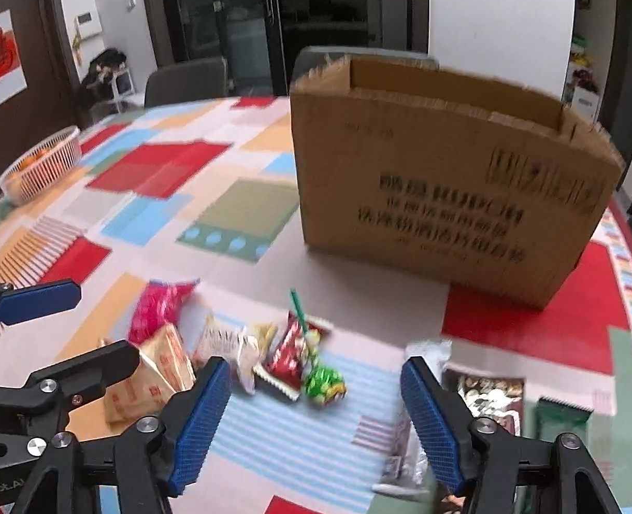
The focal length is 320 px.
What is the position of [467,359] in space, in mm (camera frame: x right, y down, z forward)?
(110, 73, 205)

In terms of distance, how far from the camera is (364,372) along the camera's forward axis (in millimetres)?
207

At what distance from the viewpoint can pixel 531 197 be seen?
168 millimetres

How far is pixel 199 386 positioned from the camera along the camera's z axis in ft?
0.307

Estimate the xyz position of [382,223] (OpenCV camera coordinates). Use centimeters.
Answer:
(5.0, -2.6, 24.0)

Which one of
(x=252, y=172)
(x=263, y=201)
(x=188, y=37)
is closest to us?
(x=263, y=201)

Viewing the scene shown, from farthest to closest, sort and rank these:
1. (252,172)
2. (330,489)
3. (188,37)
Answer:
(188,37) > (252,172) > (330,489)

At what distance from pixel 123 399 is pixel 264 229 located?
211 mm

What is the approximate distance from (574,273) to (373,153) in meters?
0.248

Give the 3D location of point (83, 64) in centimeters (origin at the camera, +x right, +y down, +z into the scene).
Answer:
(-158.5, -135.8, 145.5)

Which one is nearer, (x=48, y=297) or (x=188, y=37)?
(x=48, y=297)

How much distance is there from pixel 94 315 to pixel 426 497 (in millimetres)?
319

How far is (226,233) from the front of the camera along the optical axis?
0.324 m

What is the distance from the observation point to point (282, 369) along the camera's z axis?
0.639 ft

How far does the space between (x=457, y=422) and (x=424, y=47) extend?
1386 mm

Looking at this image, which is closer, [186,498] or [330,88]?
[186,498]

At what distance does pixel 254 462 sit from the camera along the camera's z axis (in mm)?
165

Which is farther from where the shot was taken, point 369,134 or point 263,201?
point 263,201

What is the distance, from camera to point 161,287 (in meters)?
0.246

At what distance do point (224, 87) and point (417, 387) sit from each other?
0.874 metres

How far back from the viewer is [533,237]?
0.608ft

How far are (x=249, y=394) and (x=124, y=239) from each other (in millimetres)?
258

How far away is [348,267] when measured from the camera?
0.912 feet
